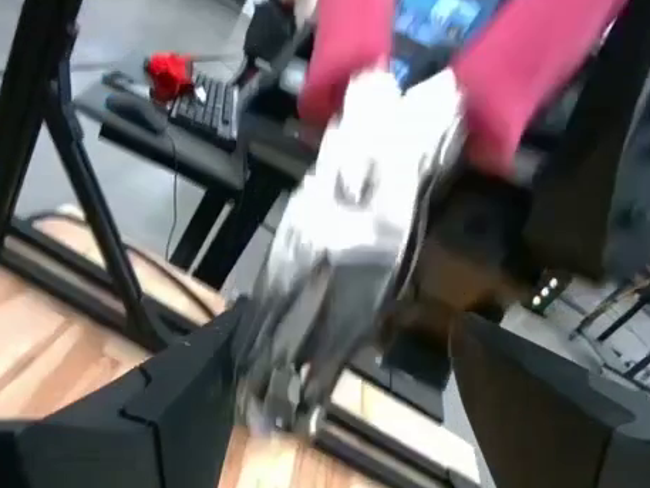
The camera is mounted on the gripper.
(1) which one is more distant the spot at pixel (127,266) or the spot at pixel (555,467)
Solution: The spot at pixel (127,266)
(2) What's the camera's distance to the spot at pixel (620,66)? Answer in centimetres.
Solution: 9.2 cm
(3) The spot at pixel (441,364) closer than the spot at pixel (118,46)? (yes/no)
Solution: Yes
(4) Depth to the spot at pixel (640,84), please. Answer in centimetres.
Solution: 9.3 cm
